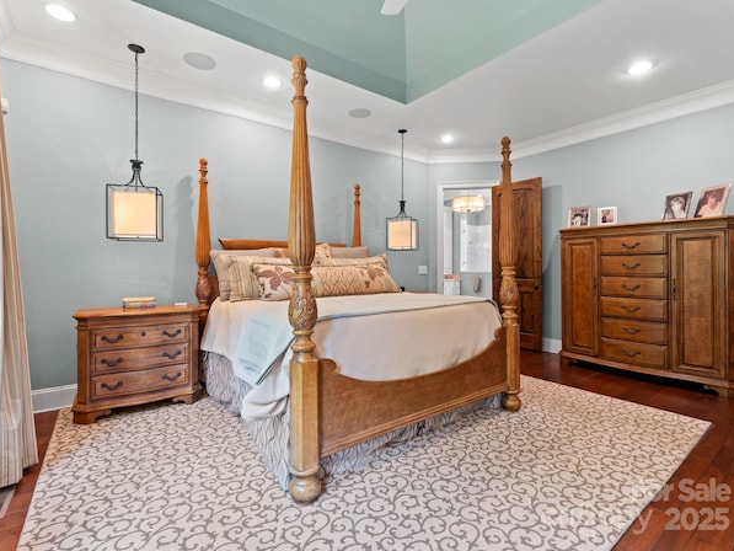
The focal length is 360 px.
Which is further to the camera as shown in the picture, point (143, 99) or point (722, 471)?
point (143, 99)

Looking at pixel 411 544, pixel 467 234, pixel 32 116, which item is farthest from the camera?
pixel 467 234

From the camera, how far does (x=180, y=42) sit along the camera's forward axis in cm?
260

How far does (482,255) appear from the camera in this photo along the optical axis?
7443 millimetres

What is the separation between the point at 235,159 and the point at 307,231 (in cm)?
235

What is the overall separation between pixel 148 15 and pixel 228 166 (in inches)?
51.1

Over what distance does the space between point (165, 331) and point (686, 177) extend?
192 inches

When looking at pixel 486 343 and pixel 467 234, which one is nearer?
pixel 486 343

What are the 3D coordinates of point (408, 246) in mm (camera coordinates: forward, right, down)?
(4202, 493, -340)

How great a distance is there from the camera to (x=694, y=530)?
1.43 metres

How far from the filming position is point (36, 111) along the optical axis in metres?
2.59

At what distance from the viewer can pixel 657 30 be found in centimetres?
246

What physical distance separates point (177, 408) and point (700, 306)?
431 centimetres

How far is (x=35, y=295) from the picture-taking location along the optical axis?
8.53ft

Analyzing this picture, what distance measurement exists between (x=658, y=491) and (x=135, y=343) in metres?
3.13

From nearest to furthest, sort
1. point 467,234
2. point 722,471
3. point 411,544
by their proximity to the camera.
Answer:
1. point 411,544
2. point 722,471
3. point 467,234

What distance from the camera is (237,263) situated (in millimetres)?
2871

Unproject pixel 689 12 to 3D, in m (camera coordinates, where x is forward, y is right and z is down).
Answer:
(2.30, 2.07, -1.69)

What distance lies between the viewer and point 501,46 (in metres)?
2.75

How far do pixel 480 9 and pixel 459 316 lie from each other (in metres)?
2.42

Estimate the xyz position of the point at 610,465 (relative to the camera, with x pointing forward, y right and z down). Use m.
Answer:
(1.87, 1.28, 1.00)

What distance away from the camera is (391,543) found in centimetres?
134
